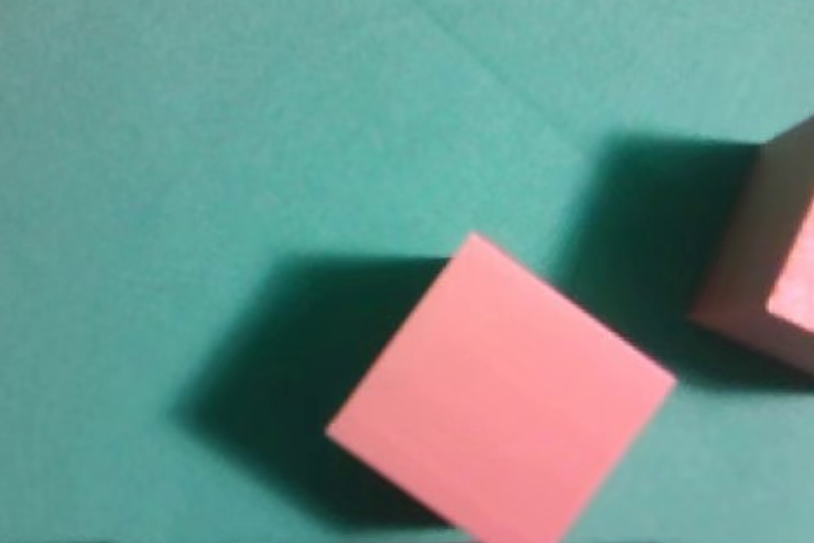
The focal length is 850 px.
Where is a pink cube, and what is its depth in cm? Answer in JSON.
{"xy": [502, 403], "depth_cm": 10.1}
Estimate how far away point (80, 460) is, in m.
0.128
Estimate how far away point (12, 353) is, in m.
0.127
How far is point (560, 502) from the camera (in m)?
0.101
